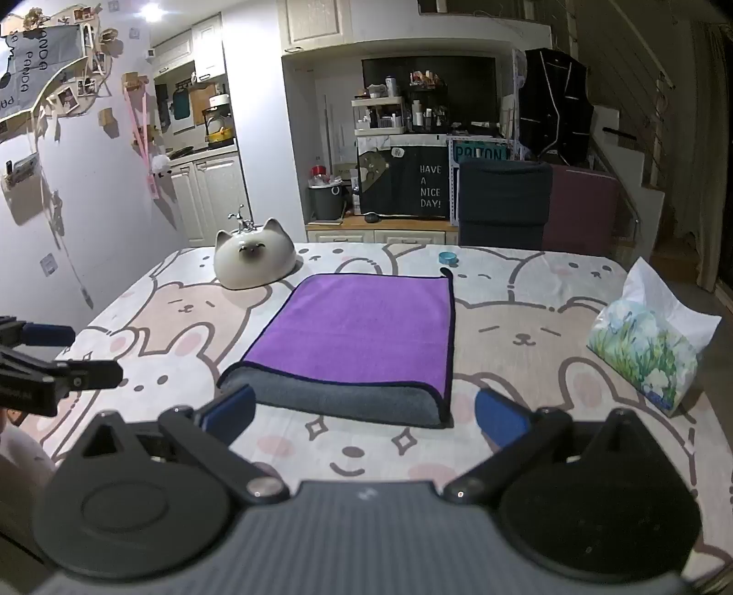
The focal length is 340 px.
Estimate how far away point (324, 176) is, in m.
2.344
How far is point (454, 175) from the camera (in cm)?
201.8
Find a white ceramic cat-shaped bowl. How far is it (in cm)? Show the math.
Location: (258, 256)
Endpoints: (247, 230), (261, 285)
Apparent span = √((261 − 247)² + (285 − 230)²) = 57 px
True span ≈ 11.5 cm
Distance from the camera = focal length × true span ÷ apparent span = 340 × 11.5 ÷ 57 = 68.6 cm
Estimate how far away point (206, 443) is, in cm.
6.9
